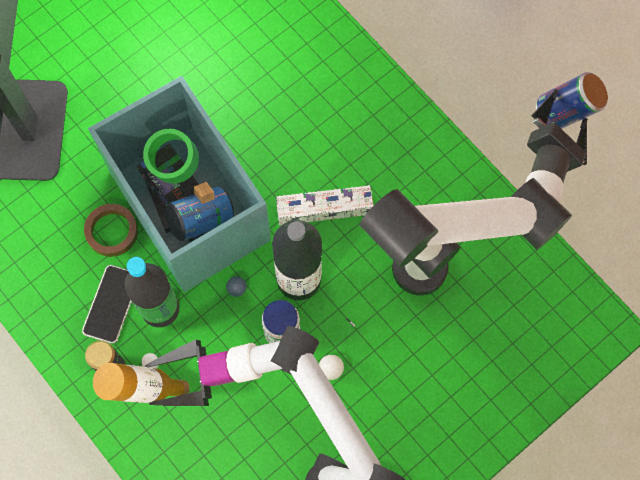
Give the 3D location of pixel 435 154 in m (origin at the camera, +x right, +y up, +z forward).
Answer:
(0.236, 0.175, 2.209)

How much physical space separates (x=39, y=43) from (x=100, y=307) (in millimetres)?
597

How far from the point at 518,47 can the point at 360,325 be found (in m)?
1.324

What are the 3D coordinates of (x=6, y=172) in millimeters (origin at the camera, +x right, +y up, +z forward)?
(-632, 136, 2181)

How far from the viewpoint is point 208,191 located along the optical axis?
1.990 metres

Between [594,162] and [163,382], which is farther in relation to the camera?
[594,162]

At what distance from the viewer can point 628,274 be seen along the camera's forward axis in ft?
9.508

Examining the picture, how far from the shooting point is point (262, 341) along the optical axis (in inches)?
82.28

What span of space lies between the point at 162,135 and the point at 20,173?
359 mm

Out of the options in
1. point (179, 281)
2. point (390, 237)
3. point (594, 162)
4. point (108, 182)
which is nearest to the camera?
point (390, 237)

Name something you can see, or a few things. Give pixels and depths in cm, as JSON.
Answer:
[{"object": "bottle", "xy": [135, 383], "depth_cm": 177.0}, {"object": "can", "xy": [198, 214], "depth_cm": 198.5}]

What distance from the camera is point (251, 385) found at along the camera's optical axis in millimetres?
2064

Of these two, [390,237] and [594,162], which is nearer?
[390,237]

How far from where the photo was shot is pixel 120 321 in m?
2.092

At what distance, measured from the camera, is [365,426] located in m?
2.042

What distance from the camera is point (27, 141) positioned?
220.2 centimetres

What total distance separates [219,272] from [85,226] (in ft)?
0.917

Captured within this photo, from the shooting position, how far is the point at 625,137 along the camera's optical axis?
3017 mm
